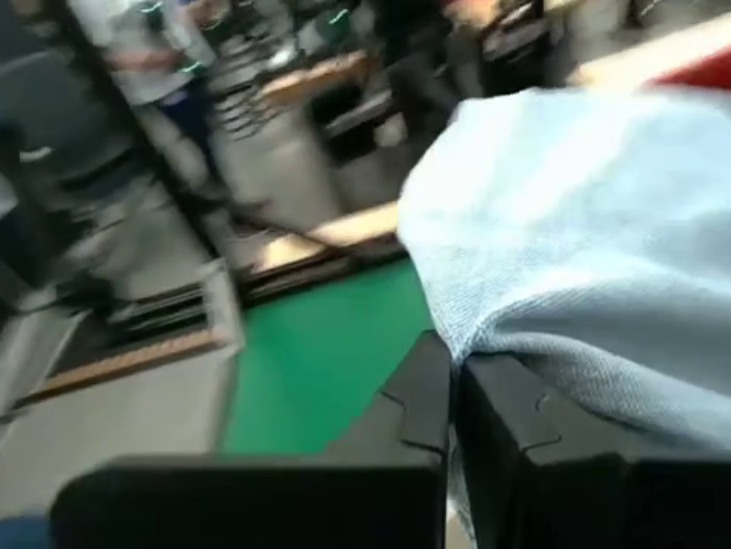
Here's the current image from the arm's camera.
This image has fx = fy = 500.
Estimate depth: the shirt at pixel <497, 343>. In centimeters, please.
9.4 centimeters.
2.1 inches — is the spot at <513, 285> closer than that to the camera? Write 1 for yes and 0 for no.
0
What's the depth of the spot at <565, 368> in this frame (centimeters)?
9.6 centimeters from the camera.
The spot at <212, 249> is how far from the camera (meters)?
Roughly 0.810 meters from the viewpoint.
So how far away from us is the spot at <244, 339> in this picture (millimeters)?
It's about 827 millimeters away.
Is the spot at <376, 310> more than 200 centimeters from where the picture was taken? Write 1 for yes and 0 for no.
0
